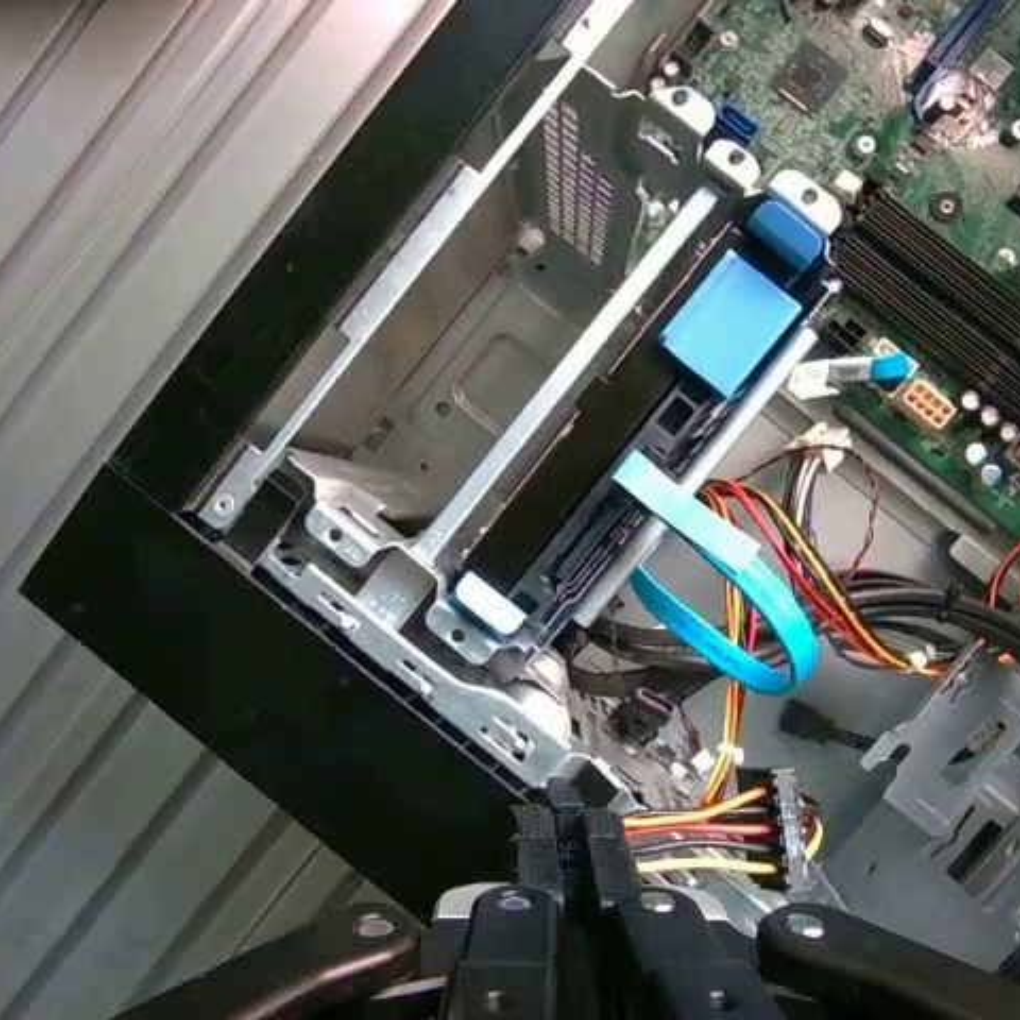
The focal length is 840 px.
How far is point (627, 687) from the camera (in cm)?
27.7
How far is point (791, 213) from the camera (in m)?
0.18
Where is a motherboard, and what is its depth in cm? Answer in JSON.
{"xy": [1012, 147], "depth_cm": 31.5}
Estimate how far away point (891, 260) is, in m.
0.32
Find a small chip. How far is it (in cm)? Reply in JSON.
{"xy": [812, 75], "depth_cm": 31.7}
